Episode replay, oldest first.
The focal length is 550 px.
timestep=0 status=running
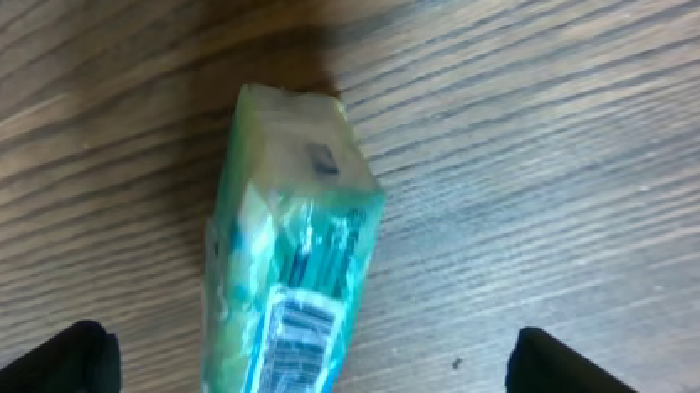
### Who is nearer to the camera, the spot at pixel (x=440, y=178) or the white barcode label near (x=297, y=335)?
the white barcode label near (x=297, y=335)

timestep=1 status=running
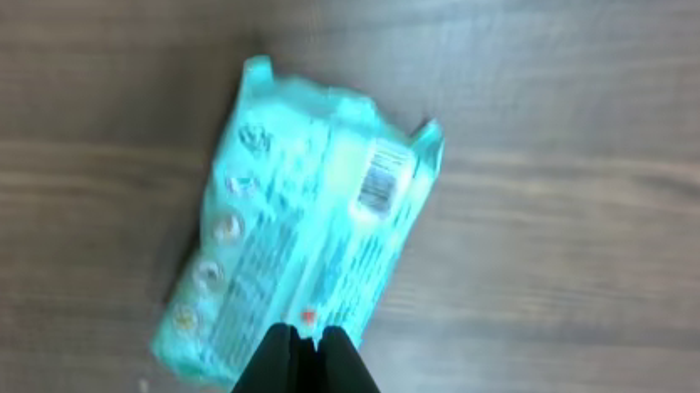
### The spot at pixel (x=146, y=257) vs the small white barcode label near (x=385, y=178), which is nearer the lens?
the small white barcode label near (x=385, y=178)

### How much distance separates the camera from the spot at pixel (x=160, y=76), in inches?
8.1 in

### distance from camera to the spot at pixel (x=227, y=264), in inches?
7.7 in

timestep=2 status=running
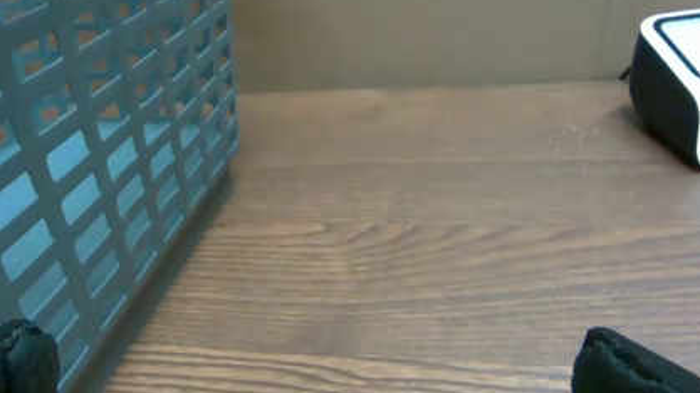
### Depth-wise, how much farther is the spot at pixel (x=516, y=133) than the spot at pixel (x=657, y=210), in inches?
4.3 in

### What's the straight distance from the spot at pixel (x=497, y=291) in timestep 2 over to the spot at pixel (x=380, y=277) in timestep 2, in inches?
2.8 in

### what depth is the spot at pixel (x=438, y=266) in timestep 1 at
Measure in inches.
9.2 in

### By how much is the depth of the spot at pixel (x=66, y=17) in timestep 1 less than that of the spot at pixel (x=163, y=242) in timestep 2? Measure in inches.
5.1 in

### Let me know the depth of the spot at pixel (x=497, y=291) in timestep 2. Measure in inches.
13.5 in

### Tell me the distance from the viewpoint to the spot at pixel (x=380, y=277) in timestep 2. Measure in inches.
14.1 in

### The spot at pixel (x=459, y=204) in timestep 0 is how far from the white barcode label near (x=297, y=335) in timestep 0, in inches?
2.7 in

